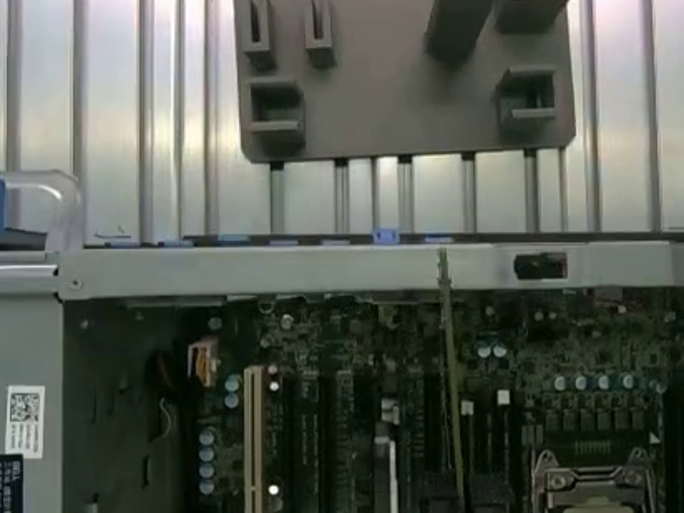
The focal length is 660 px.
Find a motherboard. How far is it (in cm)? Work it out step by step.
Position in the image: (326, 415)
Endpoints: (197, 439), (683, 420)
Span in the image = sqrt((683 - 197)^2 + (439 - 420)^2) = 486 px
True span ≈ 28.5 cm
Distance from the camera = focal length * true span / span in the image = 660 * 28.5 / 486 = 38.7 cm
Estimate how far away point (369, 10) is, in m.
0.408
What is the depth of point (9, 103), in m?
0.398
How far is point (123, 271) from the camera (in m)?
0.232
